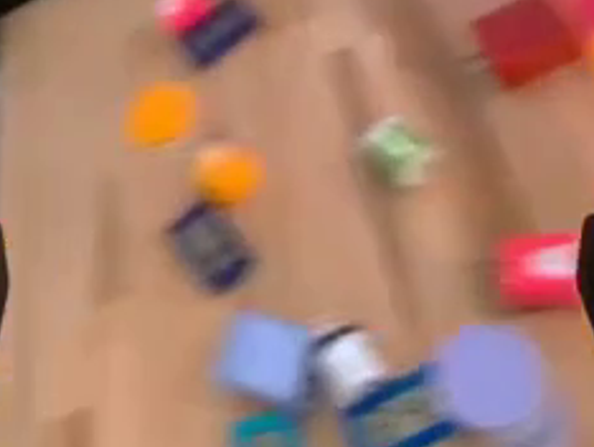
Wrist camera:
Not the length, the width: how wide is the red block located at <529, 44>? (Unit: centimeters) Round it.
5 cm
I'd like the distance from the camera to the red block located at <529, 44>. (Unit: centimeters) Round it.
50 cm
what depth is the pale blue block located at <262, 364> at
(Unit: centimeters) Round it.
48 cm
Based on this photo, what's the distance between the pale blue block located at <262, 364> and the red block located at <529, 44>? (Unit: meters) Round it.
0.25 m
